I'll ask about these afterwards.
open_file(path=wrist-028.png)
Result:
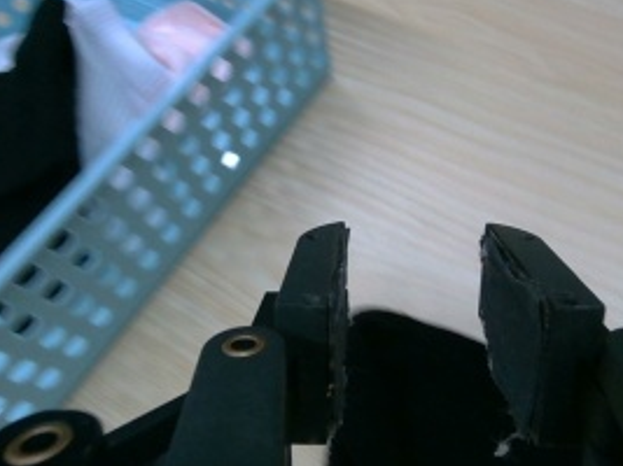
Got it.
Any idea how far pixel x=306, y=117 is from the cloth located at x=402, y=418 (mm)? 165 mm
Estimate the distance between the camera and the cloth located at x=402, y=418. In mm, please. 200 mm
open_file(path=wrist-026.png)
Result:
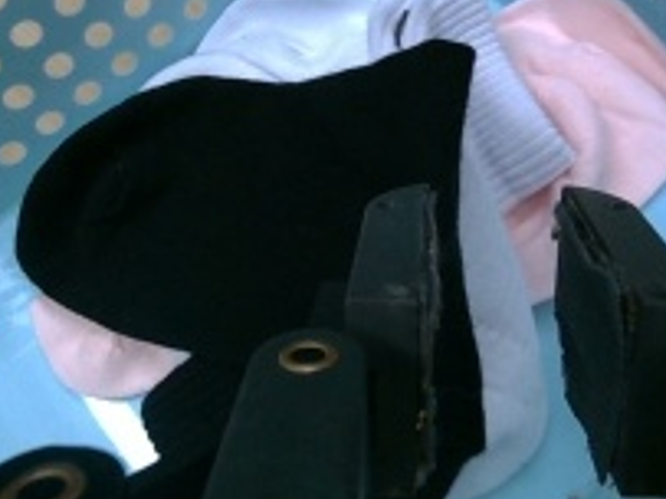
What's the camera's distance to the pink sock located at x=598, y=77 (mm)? 206 mm
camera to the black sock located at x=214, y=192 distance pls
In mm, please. 219 mm
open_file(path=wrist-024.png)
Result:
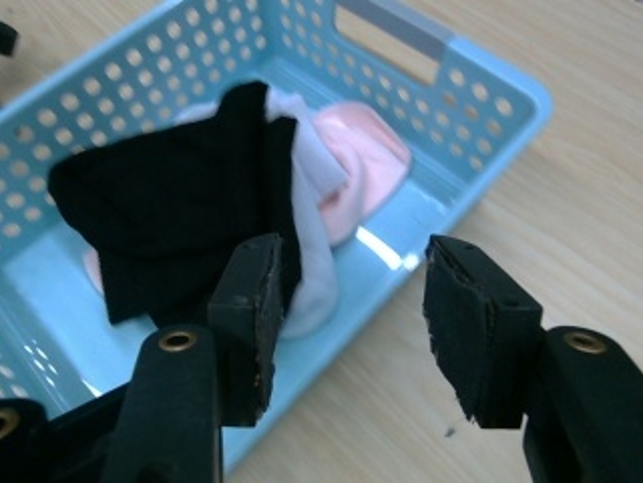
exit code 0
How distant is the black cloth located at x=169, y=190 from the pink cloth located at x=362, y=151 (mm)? 122 mm
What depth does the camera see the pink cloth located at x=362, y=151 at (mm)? 282 mm
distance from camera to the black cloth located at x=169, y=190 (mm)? 247 mm
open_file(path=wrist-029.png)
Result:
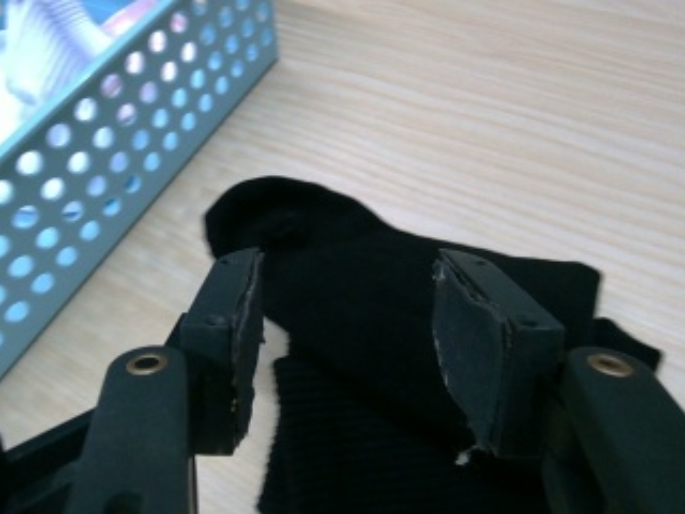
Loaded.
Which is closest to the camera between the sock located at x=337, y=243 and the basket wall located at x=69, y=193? the basket wall
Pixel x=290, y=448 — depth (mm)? 170 mm
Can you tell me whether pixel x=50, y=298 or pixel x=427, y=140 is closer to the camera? pixel x=50, y=298
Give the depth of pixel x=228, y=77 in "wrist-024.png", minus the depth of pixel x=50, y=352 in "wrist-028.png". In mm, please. 111 mm
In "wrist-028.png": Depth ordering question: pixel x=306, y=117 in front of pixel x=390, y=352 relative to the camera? no
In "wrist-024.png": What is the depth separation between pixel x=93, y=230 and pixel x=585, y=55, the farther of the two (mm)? 92 mm
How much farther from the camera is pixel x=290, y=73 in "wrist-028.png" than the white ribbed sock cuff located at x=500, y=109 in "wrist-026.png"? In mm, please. 57 mm
